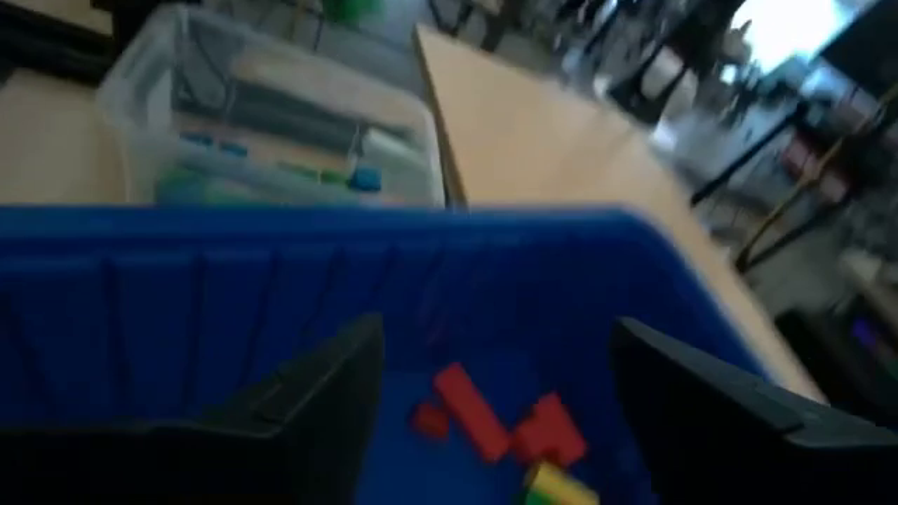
Question: Scanning this photo from top to bottom, which of the flat-faced red plastic block near <466, 404> or the yellow block near <550, 481> do you reach last?
Answer: the yellow block

Question: To get closer to the yellow block near <550, 481>, which way should the gripper slide sideways in the camera's view, left or right?
Answer: right

Question: Reading the image from its top edge downward, does the yellow block near <550, 481> come before the flat-faced red plastic block near <466, 404>?
Answer: no

